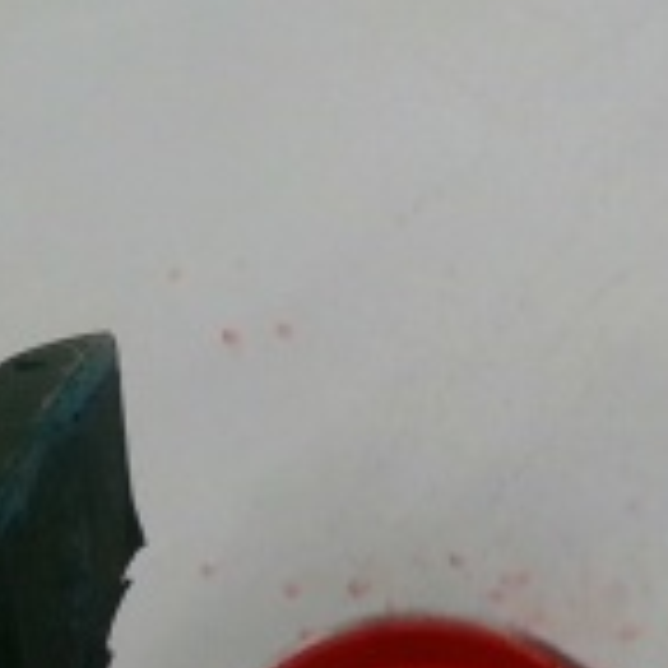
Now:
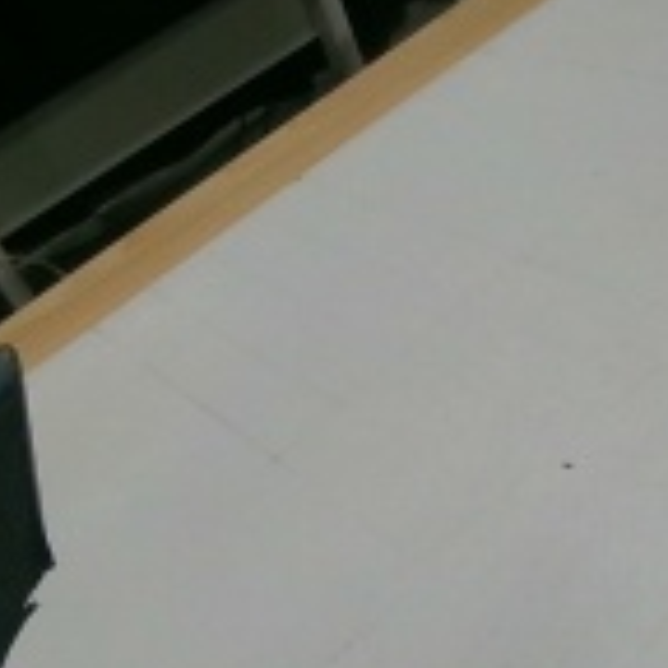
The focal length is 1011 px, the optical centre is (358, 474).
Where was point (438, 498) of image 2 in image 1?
[528, 45]
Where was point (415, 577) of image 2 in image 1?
[503, 134]
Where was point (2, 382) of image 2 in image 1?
on the gripper
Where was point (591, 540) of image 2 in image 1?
out of view
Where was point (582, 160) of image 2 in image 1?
out of view
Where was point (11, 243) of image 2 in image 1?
out of view
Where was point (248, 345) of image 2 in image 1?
out of view
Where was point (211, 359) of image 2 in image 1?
out of view
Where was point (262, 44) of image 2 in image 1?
out of view
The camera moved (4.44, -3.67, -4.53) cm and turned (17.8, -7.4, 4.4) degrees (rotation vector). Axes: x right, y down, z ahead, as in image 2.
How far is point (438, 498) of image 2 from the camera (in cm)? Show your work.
Same point in image 1: (528, 45)
Lens distortion: small
Without the rotation = (528, 45) rotated by (-17.8, 7.4, -4.4) degrees = (627, 360)
Disparity in x = 627 - 438 = 189 px
Pixels from centre = 627 - 358 = 269 px
Depth = (focal length * move right - pixels from centre * move ahead) / disparity = (1011 * 4.44 - 269 * (-4.53)) / 189 = (4488.84 - (-1218.57)) / 189 = 5707.41 / 189 = 30.2 cm
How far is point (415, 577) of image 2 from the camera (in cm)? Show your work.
Same point in image 1: (503, 134)
Lens distortion: small
Without the rotation = (503, 134) rotated by (-17.8, 7.4, -4.4) degrees = (614, 441)
Disparity in x = 614 - 415 = 199 px
Pixels from centre = 614 - 358 = 256 px
Depth = (focal length * move right - pixels from centre * move ahead) / disparity = (1011 * 4.44 - 256 * (-4.53)) / 199 = (4488.84 - (-1159.68)) / 199 = 5648.52 / 199 = 28.4 cm
